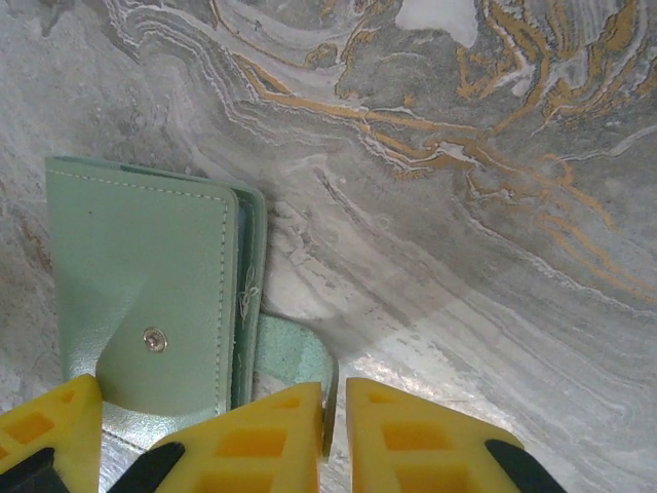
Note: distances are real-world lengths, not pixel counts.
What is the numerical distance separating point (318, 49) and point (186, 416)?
122mm

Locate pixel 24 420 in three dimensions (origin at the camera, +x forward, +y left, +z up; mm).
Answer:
(117, 90, -51)

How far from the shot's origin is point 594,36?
93mm

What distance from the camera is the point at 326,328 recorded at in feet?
0.421

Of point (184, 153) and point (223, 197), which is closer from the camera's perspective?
point (223, 197)

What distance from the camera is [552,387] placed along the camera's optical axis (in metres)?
0.111

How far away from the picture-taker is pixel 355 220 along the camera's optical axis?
0.391ft

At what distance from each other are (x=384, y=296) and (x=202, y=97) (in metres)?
0.084

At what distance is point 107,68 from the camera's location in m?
0.135

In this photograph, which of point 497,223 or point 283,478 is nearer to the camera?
point 283,478

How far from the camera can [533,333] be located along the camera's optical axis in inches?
4.33

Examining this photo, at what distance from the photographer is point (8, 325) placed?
174mm

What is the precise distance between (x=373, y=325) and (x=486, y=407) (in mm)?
41

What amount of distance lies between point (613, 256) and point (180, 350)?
12.5cm

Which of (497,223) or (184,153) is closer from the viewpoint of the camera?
(497,223)

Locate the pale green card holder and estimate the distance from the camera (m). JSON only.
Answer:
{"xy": [145, 278], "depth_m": 0.121}

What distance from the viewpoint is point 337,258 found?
123mm

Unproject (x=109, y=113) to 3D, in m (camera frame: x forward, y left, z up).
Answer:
(0.138, 0.077, 0.046)
